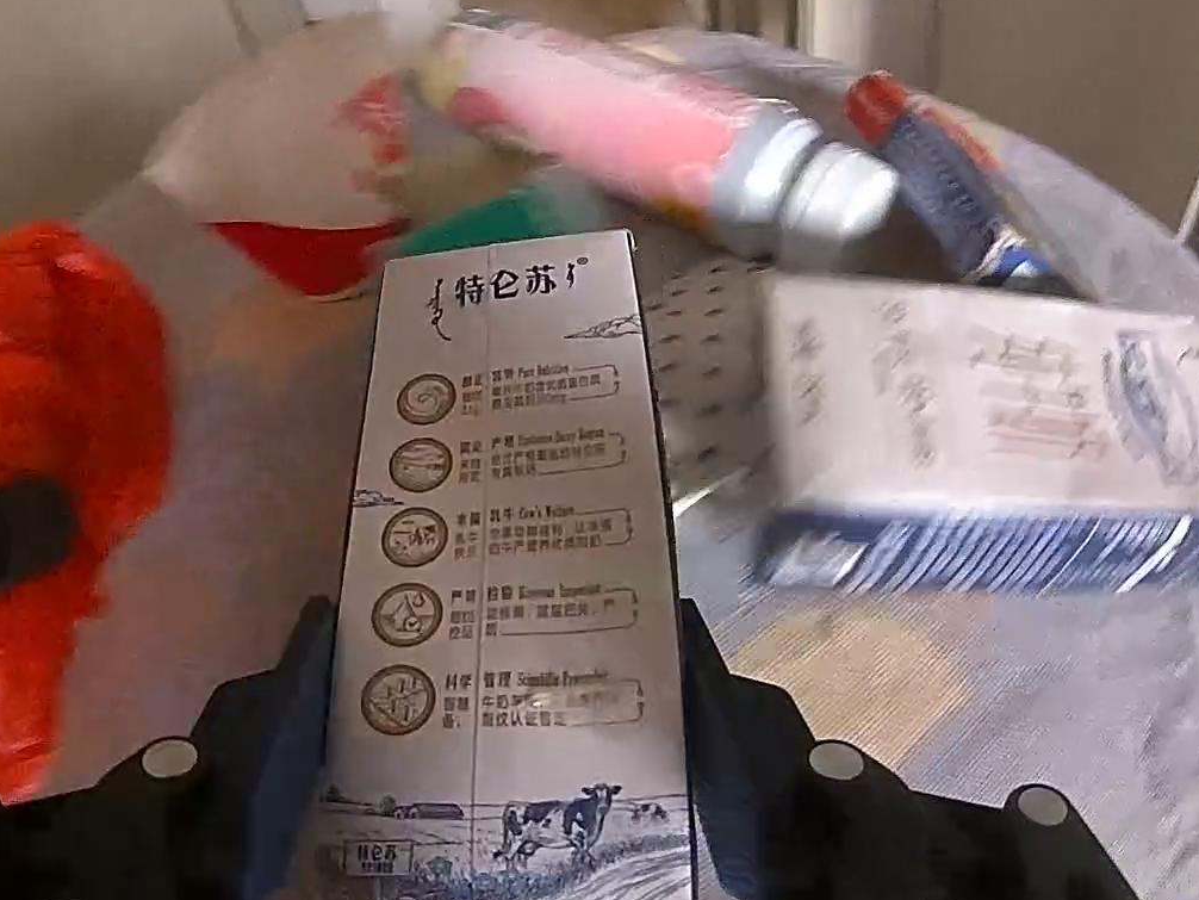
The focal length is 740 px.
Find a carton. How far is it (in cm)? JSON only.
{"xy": [505, 773], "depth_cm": 8.7}
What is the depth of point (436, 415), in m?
0.12
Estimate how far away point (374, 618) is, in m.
0.10
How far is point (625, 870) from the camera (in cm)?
7.8
